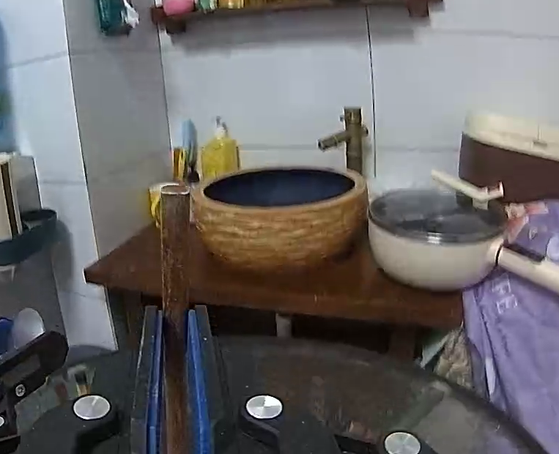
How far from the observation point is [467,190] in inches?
31.59

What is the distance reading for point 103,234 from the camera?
3.357 ft

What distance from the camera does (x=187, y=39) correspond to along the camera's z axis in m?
1.181

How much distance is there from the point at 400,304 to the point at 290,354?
23.5 cm

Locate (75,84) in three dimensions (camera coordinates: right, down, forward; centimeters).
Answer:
(-43.6, -31.4, 87.8)

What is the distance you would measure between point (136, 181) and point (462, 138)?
2.710 ft

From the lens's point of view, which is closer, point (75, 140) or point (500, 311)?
point (500, 311)

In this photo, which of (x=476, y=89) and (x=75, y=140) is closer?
(x=75, y=140)

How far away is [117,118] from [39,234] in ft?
1.158

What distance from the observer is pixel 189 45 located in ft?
3.887

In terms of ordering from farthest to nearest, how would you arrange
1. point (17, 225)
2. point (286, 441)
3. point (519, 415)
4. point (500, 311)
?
point (17, 225)
point (500, 311)
point (519, 415)
point (286, 441)

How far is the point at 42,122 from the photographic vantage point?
3.021 ft

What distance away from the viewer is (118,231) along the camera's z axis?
1074 mm

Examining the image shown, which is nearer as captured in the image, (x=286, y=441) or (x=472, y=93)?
(x=286, y=441)

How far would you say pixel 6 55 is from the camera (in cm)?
88.1

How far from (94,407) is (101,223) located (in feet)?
3.318

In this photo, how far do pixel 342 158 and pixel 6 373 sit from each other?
1098 mm

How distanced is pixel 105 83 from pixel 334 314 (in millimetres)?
736

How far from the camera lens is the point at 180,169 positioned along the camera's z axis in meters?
1.240

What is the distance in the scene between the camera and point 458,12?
98.7 cm

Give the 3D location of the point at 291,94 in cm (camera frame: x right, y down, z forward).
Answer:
(3.9, -35.0, 116.9)

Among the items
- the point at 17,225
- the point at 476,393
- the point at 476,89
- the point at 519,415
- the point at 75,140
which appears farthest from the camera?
the point at 476,89

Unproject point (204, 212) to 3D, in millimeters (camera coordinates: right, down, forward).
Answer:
(-149, -29, 891)
